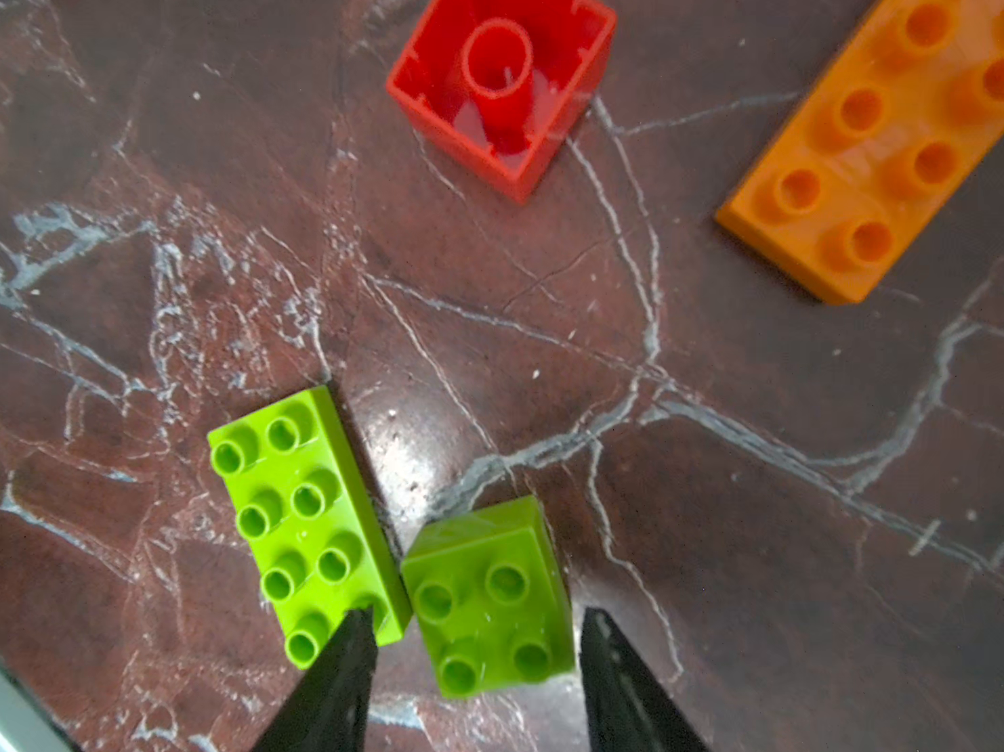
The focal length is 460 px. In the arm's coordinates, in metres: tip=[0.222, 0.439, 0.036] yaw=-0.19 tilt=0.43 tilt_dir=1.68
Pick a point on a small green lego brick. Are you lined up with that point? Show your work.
Small green lego brick: pixel (489, 600)
Spot straight below the gripper: (479, 621)
Offset right in the image ≈ 0.002 m
Offset up in the image ≈ 0.004 m
Image right, in the arm's axes = (cos(yaw), sin(yaw)) = (cos(-0.19), sin(-0.19)) = (0.982, -0.189)
Image up, in the arm's axes = (-sin(yaw), cos(yaw)) = (0.189, 0.982)
Move = offset right × image right + offset up × image up = 0.002 × (0.982, -0.189) + 0.004 × (0.189, 0.982) = (0.003, 0.004) m
New position = tip + move = (0.222, 0.439) + (0.003, 0.004) = (0.225, 0.443) m
Distance to move = √(0.003² + 0.004²) = 0.005 m
Lined up (within 0.02 m)? 0.005 < 0.02, so yes
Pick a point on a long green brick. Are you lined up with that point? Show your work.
Long green brick: pixel (307, 514)
Spot straight below the gripper: (479, 621)
Offset right in the image ≈ -0.043 m
Offset up in the image ≈ 0.017 m
Image right, in the arm's axes = (cos(yaw), sin(yaw)) = (cos(-0.19), sin(-0.19)) = (0.982, -0.189)
Image up, in the arm's axes = (-sin(yaw), cos(yaw)) = (0.189, 0.982)
Move = offset right × image right + offset up × image up = -0.043 × (0.982, -0.189) + 0.017 × (0.189, 0.982) = (-0.039, 0.025) m
New position = tip + move = (0.222, 0.439) + (-0.039, 0.025) = (0.183, 0.464) m
Distance to move = √((-0.039)² + 0.025²) = 0.046 m
Lined up (within 0.02 m)? 0.046 ≥ 0.02, so no
